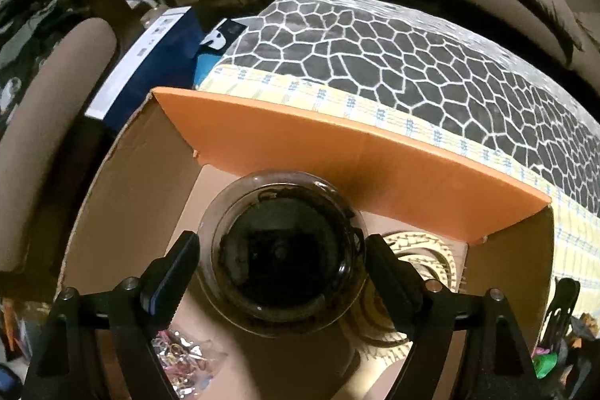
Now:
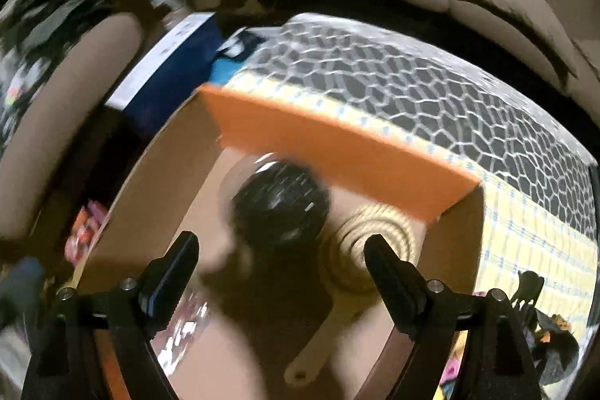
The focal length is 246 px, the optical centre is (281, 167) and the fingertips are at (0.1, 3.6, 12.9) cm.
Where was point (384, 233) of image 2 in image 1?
[422, 264]
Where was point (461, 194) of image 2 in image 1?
[523, 215]
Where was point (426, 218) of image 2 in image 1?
[469, 237]
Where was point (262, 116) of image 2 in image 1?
[244, 120]
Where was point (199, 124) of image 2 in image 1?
[164, 137]
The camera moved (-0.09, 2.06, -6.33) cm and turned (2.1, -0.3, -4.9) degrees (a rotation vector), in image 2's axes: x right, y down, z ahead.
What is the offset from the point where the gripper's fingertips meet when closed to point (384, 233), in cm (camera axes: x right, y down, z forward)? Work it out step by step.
In image 1: (422, 264)
Lens distortion: too large to triangulate
Estimated depth ≈ 19.2 cm
Right of the camera ≈ 8.9 cm
Down from the camera ≈ 5.7 cm
Offset = (right, down, depth) - fingertips = (8.9, 5.7, 19.2) - (0.1, 3.6, 12.9) = (8.8, 2.1, 6.3) cm
Would the fingertips close on that exact spot? no
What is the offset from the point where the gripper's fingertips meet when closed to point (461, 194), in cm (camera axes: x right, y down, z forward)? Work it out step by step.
In image 1: (523, 215)
Lens distortion: too large to triangulate
Estimated depth ≈ 14.3 cm
Right of the camera ≈ 13.2 cm
Down from the camera ≈ 2.0 cm
Offset = (right, down, depth) - fingertips = (13.2, 2.0, 14.3) - (0.1, 3.6, 12.9) = (13.1, -1.6, 1.4) cm
Would the fingertips close on that exact spot? no
